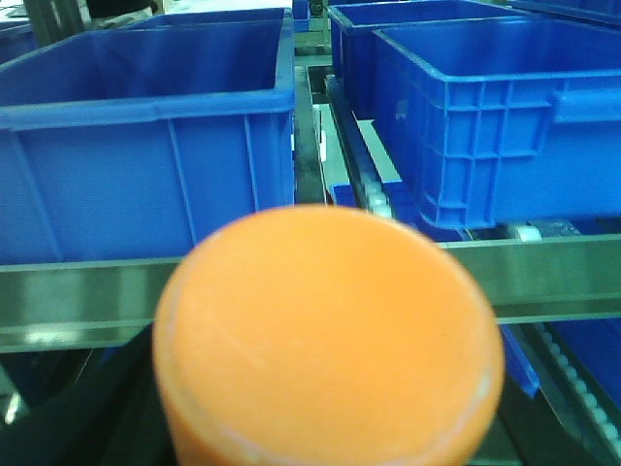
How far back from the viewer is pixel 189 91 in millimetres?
840

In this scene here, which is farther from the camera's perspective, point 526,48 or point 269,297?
point 526,48

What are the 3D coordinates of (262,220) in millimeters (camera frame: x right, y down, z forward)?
(-8, 2, 97)

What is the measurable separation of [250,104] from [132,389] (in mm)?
293

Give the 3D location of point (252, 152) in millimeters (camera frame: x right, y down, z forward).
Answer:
(-39, -48, 398)

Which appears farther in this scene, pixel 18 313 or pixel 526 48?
pixel 526 48

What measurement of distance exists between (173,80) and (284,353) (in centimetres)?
82.0

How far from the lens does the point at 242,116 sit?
0.378 m

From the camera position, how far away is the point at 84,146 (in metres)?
0.388

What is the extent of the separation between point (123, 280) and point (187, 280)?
1.261ft

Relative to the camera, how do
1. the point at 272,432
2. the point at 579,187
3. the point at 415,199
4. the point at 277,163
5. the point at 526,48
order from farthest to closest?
the point at 526,48, the point at 415,199, the point at 579,187, the point at 277,163, the point at 272,432

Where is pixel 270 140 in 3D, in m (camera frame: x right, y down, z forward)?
(-0.024, -0.058, 0.393)

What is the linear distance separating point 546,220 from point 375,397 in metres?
0.498

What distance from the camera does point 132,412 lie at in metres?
0.091

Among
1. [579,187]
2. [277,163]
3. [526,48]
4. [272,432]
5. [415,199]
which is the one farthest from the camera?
[526,48]

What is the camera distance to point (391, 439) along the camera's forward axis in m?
0.065

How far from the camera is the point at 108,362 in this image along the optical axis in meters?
0.094

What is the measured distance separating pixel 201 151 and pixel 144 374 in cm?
31.3

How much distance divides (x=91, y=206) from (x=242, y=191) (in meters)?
0.132

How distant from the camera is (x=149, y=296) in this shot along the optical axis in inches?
17.84

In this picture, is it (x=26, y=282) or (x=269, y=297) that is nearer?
(x=269, y=297)

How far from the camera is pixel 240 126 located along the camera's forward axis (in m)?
0.383

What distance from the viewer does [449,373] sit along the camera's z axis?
0.073 m
